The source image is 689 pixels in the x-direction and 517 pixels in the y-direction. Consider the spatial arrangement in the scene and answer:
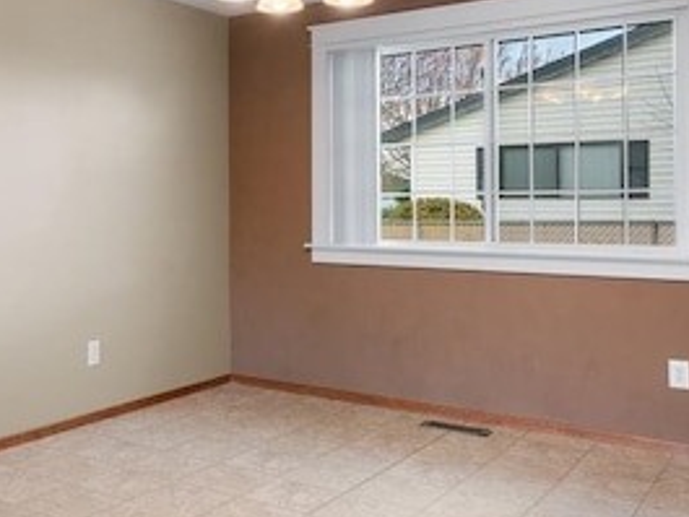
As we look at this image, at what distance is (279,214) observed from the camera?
528cm

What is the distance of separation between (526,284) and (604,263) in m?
0.38

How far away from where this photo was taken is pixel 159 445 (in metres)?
4.08

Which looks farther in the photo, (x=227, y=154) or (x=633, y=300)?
(x=227, y=154)

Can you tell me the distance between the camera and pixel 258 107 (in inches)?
209

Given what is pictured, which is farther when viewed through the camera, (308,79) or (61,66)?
(308,79)

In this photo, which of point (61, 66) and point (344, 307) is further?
point (344, 307)

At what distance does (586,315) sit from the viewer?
15.0ft

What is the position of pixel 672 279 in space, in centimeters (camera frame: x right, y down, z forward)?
(145, 8, 438)

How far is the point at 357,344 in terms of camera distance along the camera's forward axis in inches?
201

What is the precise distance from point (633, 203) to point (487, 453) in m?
1.41

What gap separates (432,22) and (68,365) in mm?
2686

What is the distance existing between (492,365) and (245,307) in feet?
5.05

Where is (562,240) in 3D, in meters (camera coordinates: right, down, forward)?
(1.07, -0.11, 4.71)

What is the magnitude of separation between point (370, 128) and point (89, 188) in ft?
5.71

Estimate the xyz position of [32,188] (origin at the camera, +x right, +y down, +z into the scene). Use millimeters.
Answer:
(-1525, -341, 3977)

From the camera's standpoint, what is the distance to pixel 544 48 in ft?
15.3

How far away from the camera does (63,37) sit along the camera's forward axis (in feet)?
13.5

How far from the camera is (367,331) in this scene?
5.06 m

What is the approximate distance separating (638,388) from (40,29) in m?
3.36

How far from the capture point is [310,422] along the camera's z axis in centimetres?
464
